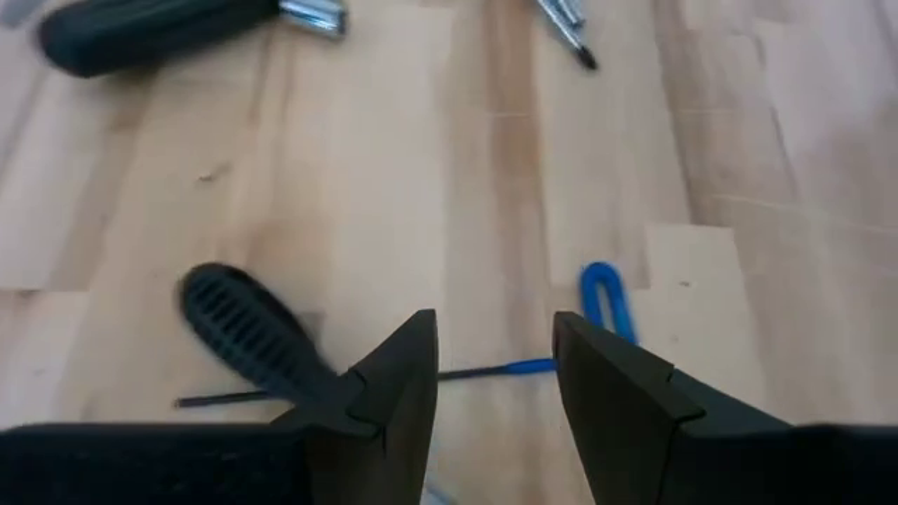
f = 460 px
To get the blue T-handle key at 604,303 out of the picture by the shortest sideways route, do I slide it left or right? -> right
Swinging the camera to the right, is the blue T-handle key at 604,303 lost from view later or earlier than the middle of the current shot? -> later
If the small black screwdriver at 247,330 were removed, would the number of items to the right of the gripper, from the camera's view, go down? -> no
